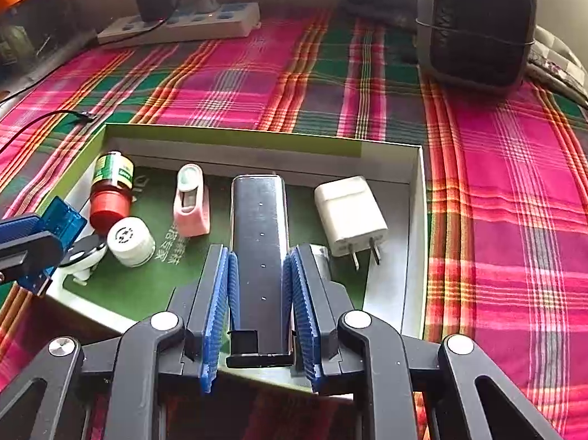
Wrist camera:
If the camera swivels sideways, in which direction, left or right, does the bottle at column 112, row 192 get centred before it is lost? Left
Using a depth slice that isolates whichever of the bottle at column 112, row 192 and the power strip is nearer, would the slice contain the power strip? No
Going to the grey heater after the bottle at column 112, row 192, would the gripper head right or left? Right
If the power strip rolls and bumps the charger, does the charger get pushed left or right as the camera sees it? Right
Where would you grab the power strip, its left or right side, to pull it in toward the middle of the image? Right
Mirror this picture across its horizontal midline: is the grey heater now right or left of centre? Right
